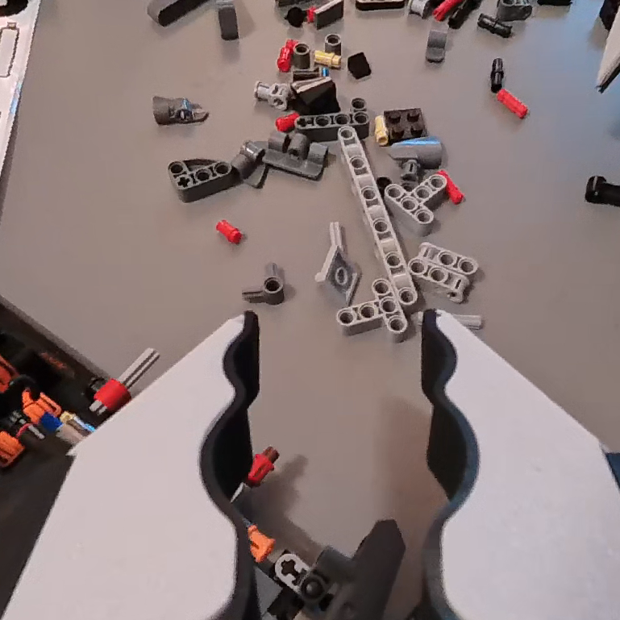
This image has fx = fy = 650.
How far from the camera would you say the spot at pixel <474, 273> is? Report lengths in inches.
9.4 inches
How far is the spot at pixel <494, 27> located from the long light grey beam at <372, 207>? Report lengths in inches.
4.8 inches
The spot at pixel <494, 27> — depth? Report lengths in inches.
12.3 inches
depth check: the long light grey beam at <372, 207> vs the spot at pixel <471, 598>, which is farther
the long light grey beam at <372, 207>
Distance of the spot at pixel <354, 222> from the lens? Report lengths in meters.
0.261 meters
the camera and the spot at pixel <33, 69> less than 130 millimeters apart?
no
